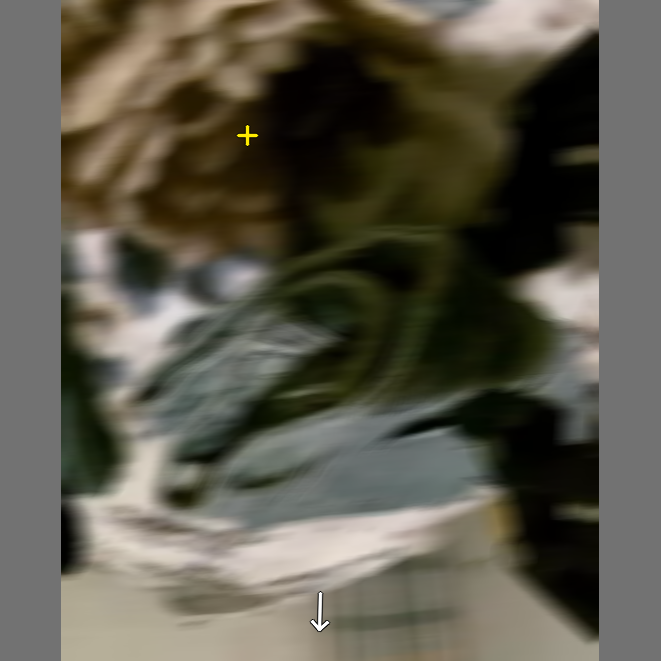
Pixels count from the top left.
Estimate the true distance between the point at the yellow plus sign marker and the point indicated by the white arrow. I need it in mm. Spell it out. One thousand five hundred forty-nine millimetres
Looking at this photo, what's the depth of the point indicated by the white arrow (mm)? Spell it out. One thousand twenty-six millimetres
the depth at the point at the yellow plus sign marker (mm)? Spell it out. Ninety-six millimetres
